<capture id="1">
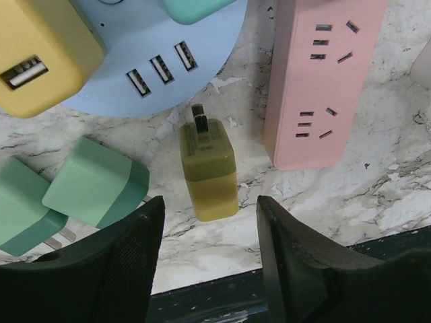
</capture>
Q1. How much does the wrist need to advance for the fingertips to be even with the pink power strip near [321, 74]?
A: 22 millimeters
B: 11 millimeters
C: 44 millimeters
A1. C

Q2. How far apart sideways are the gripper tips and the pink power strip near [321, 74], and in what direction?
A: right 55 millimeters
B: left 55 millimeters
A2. A

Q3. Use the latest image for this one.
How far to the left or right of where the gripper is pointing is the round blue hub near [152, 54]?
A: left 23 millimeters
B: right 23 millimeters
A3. A

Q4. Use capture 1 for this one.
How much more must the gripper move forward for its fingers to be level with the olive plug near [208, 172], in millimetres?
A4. 13 millimeters

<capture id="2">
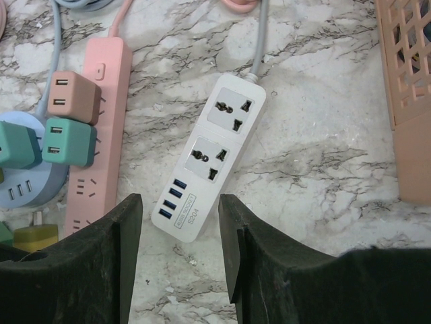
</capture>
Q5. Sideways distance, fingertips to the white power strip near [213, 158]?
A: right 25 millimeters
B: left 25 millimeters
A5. A

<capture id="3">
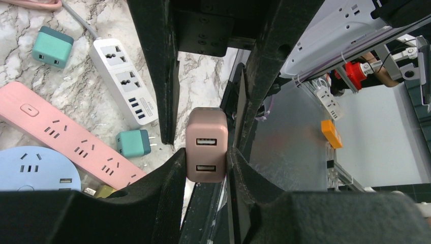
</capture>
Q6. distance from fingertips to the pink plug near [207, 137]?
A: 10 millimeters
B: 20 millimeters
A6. B

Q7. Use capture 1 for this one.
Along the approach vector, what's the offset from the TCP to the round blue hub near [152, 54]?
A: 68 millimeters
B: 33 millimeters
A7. B

